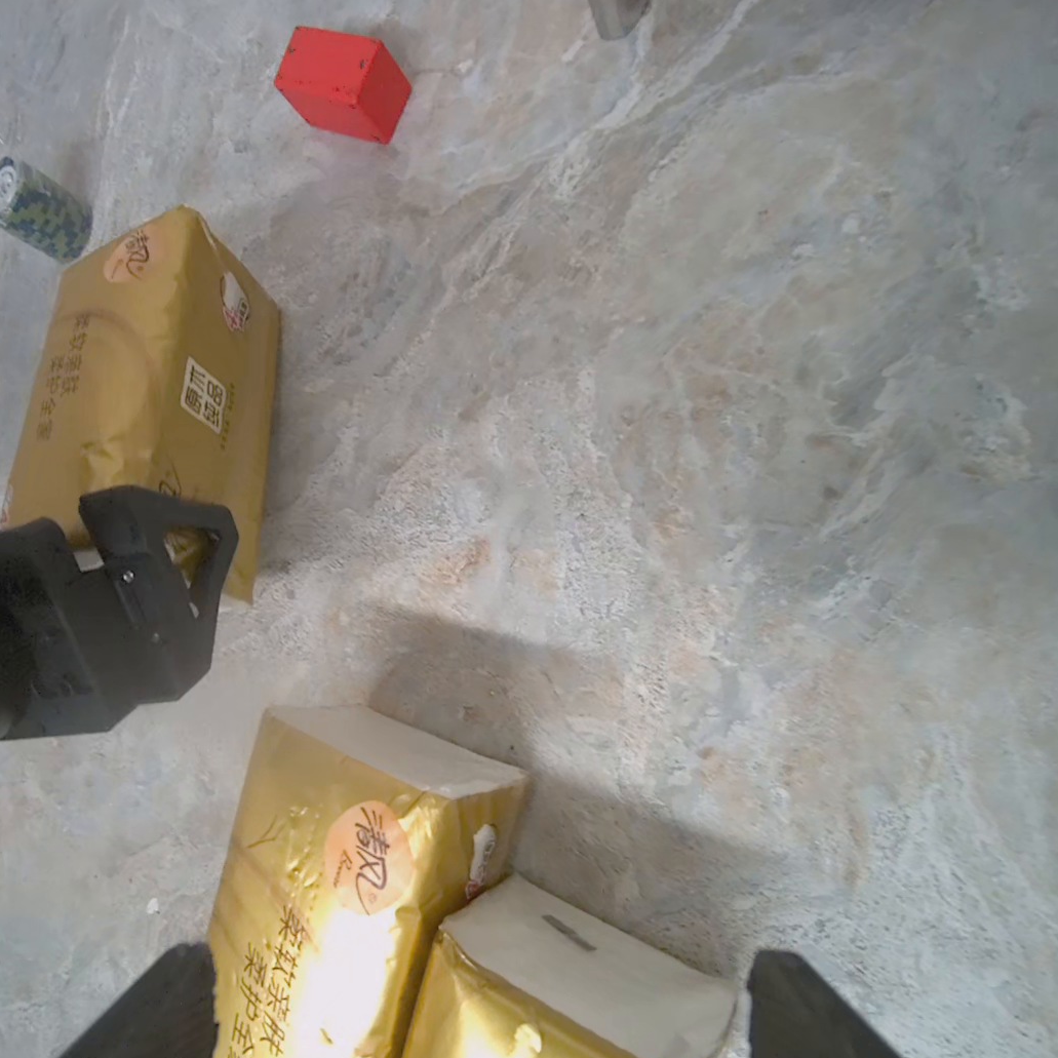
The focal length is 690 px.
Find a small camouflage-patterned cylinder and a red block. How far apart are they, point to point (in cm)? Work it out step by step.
Small camouflage-patterned cylinder: at (38, 211), depth ≈ 42.7 cm
Red block: at (339, 79), depth ≈ 32.5 cm
Offset across the image ≈ 20.6 cm
Depth offset = 42.7 − 32.5 = 10.2 cm
Distance = √(offset across the image² + depth offset²) = √(20.6² + 10.2²) = 23.0 cm
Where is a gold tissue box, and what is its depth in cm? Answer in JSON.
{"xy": [564, 1046], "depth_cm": 18.0}
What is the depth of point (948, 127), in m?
0.232
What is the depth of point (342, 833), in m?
0.218
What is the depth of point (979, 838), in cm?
20.7
